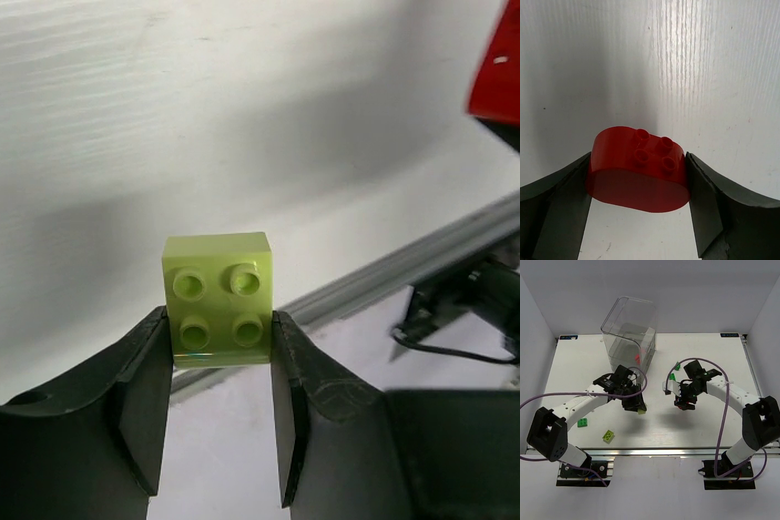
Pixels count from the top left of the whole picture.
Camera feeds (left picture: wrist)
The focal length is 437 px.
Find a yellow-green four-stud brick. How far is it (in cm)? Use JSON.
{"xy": [218, 300], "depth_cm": 13.3}
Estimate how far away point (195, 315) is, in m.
0.135
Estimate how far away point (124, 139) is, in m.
0.204
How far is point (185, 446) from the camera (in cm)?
36.4
